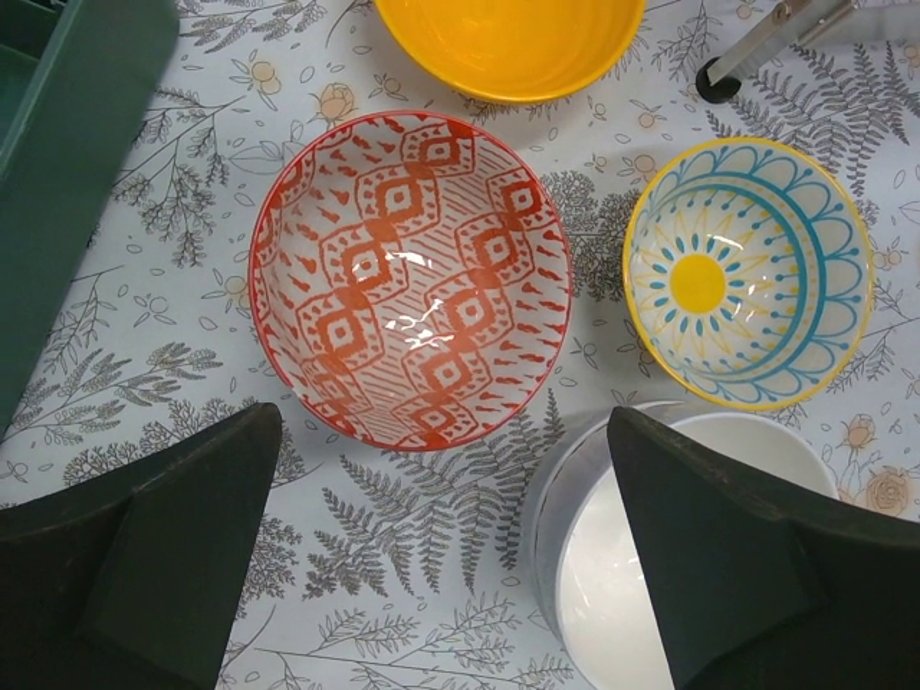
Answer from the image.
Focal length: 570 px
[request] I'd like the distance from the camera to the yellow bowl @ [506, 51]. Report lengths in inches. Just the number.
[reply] 11
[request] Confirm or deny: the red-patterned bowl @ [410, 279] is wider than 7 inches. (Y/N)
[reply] N
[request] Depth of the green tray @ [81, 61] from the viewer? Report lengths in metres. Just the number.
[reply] 0.20
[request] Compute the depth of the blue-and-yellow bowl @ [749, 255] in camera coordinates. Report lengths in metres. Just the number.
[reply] 0.29
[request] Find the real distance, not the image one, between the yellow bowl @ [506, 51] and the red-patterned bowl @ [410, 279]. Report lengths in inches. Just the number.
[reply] 5
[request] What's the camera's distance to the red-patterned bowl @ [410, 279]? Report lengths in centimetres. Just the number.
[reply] 24
